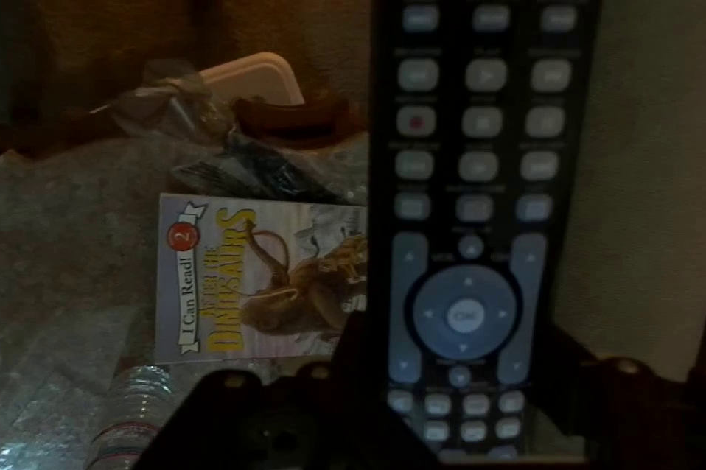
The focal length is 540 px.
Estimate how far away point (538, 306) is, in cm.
13.7
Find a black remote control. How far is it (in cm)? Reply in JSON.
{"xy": [481, 63], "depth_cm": 11.6}
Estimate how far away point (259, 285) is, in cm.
50.1
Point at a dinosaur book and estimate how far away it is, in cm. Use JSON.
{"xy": [259, 258], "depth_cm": 49.3}
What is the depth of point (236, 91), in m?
0.847
